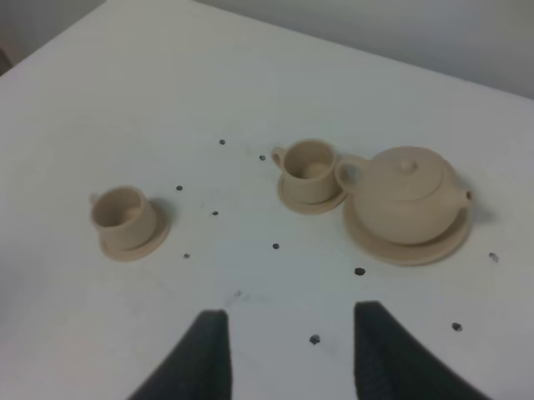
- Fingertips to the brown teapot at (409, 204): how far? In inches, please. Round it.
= 12
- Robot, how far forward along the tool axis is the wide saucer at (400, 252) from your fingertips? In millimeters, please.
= 281
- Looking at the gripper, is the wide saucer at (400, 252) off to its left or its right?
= right
